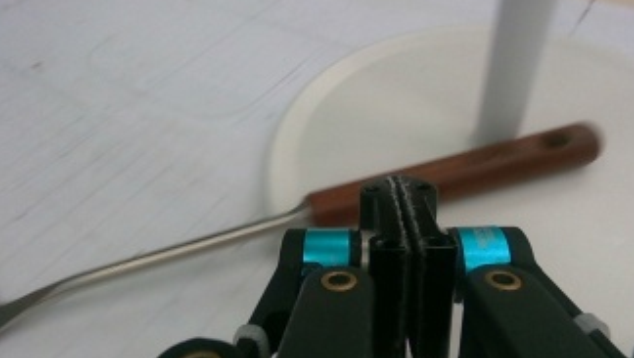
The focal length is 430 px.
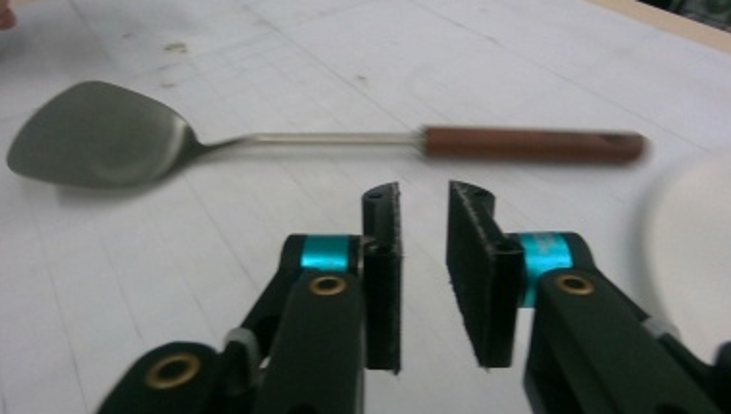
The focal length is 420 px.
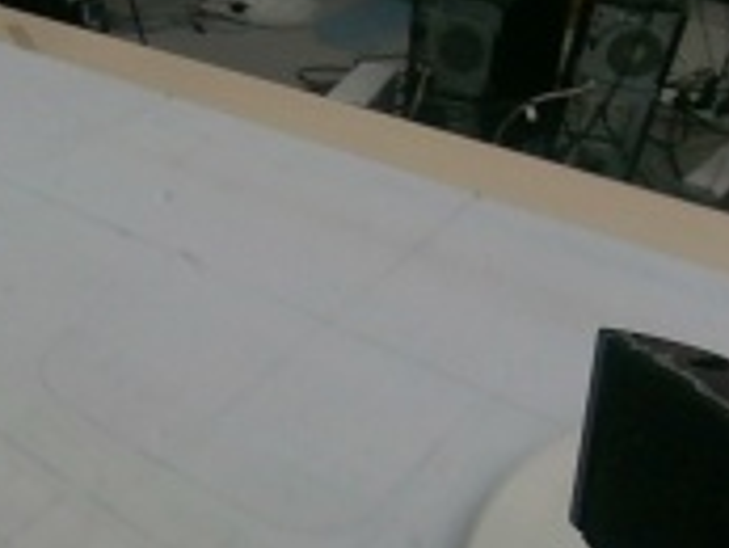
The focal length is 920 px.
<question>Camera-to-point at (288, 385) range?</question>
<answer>33.2 cm</answer>
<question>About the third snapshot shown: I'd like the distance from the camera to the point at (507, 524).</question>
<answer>27.1 cm</answer>
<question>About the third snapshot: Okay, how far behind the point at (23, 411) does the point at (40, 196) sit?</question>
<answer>12.9 cm</answer>
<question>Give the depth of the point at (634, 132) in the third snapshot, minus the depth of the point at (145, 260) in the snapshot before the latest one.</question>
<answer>160.2 cm</answer>
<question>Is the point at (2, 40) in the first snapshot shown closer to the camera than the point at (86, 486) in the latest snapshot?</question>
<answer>no</answer>
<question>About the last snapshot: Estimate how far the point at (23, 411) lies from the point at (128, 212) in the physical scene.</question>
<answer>14.4 cm</answer>
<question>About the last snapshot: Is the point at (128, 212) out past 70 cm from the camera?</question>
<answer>no</answer>
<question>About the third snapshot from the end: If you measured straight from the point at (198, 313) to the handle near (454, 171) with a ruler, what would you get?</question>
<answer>11.2 cm</answer>
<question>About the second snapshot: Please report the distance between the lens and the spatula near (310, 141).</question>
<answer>24.9 cm</answer>
